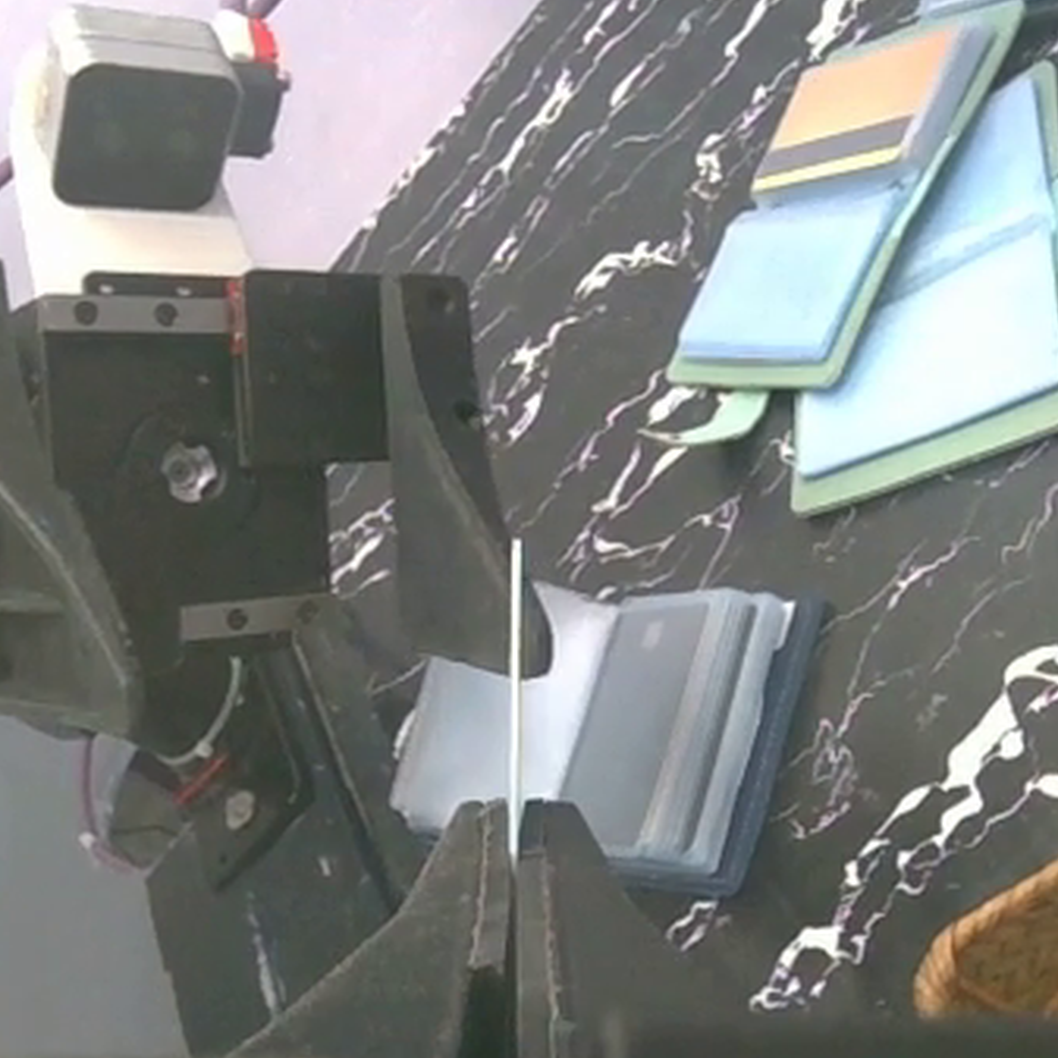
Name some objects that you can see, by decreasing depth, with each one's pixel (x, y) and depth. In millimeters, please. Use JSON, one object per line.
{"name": "brown card", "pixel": [858, 111], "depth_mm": 510}
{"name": "green wallet", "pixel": [999, 23], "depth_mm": 481}

